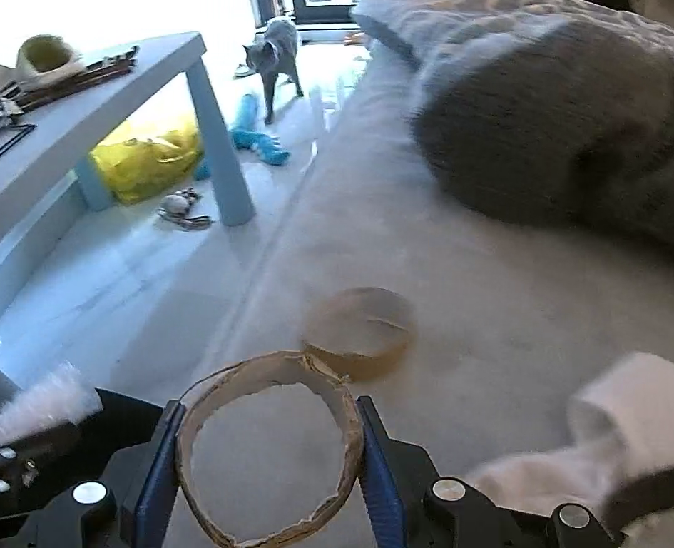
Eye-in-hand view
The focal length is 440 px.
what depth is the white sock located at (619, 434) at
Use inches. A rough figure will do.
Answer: That's 6in.
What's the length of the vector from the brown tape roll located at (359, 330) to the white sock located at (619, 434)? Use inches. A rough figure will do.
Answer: I get 5in.
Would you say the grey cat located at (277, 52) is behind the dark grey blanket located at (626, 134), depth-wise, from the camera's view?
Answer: yep
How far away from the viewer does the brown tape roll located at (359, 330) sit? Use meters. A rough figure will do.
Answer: 0.21m from the camera.
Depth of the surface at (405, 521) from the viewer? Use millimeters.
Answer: Estimated at 69mm.
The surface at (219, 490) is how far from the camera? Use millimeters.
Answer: Roughly 173mm from the viewpoint.
